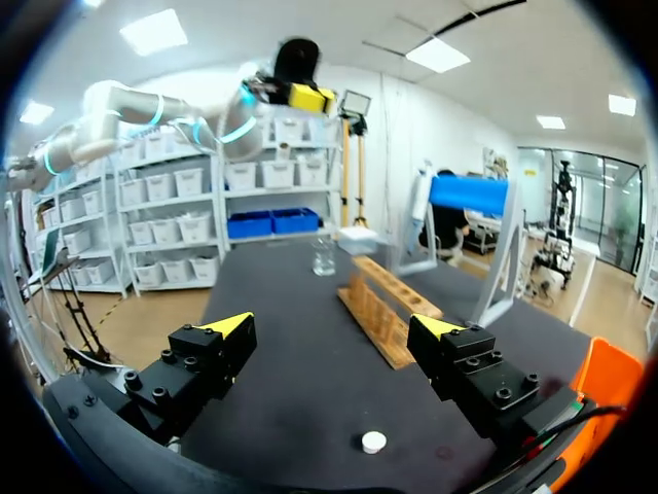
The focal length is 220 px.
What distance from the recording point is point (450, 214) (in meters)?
1.690

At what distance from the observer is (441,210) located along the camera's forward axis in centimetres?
174.0

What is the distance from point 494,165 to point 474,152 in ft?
2.393

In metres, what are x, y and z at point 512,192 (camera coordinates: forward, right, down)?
(0.269, 0.305, -0.081)

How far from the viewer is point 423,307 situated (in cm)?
27.4

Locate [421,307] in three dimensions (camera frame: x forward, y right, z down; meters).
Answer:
(0.274, 0.121, 0.092)

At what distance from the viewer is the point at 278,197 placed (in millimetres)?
2403

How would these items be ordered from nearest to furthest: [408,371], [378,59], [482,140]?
[408,371]
[378,59]
[482,140]

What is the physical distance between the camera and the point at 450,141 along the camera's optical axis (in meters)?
2.999

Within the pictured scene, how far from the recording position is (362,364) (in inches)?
10.92

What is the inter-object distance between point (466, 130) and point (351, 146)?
8.096 ft

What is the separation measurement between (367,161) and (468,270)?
1.902m

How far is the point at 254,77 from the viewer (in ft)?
0.954

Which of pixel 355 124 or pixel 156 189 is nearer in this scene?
pixel 156 189

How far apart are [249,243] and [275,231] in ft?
1.302

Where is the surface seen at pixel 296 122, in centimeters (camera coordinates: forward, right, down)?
(179.9, -34.3, -109.6)

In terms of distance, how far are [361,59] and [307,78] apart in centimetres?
273.4

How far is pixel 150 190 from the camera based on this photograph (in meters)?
1.488

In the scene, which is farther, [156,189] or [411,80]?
[411,80]

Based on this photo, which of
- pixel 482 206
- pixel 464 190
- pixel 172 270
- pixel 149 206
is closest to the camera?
pixel 482 206

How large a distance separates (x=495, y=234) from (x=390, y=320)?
3.650m

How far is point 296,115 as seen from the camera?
220.1 cm

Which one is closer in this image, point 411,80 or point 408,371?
point 408,371
